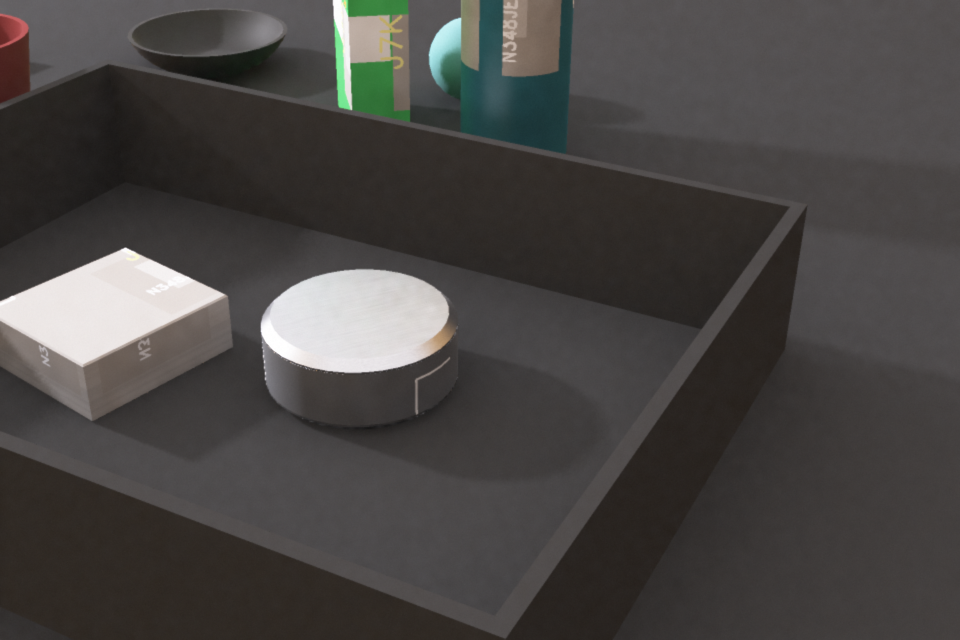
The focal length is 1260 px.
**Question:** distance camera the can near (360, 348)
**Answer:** 52 centimeters

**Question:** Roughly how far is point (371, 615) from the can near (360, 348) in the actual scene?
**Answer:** 19 centimeters

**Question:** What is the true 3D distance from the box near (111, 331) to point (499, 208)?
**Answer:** 20 centimeters

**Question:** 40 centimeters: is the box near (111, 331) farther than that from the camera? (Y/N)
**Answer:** Y

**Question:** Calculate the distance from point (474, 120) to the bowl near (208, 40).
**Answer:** 30 centimeters

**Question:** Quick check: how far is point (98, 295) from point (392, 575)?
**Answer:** 21 centimeters

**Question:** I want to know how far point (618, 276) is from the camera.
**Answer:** 61 centimeters

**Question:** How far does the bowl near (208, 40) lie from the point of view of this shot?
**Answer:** 96 centimeters

